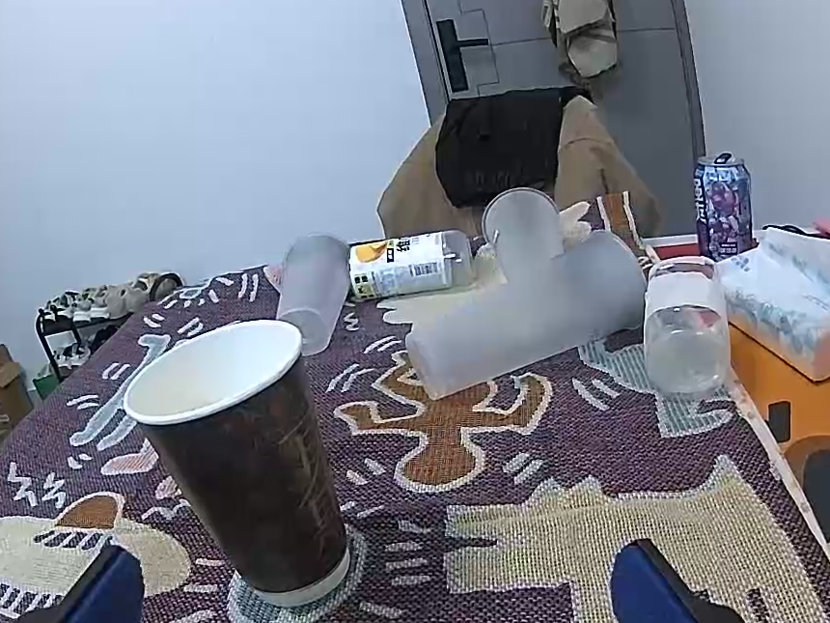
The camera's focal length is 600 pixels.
left or right: which way must the cup shift to be centred horizontally in the frame?

right

The gripper's maximum opening is 10 centimeters. Is the cup narrow enough to go between the fingers? Write 1 for yes and 0 for no.

1

